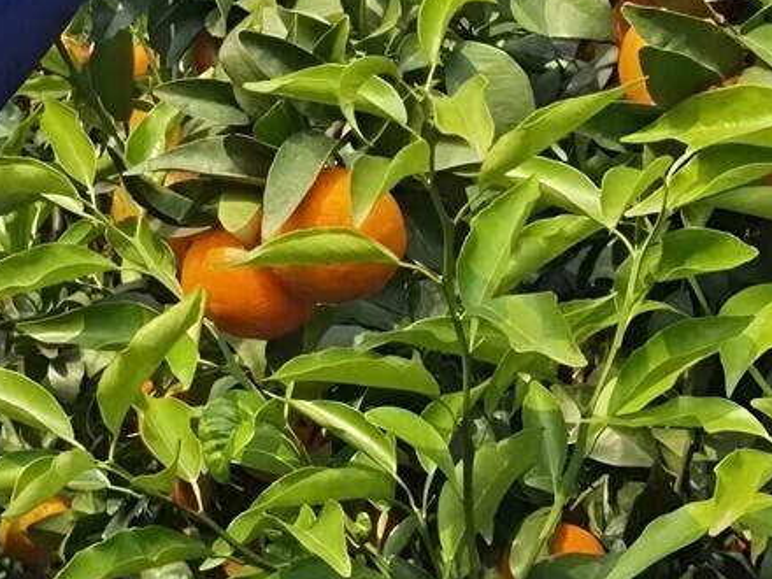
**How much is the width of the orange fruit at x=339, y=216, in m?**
About 0.07 m

